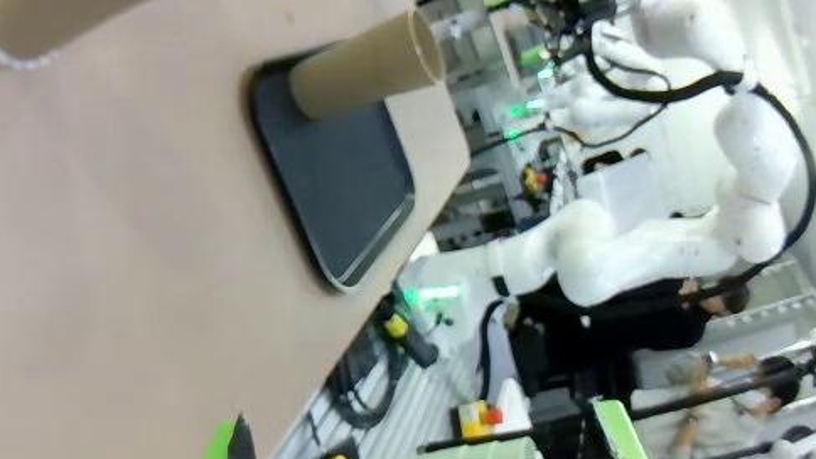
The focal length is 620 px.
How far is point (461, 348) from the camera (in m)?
1.371
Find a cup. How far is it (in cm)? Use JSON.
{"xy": [388, 59], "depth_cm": 61.5}
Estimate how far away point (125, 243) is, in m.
0.413
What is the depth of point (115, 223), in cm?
40.9
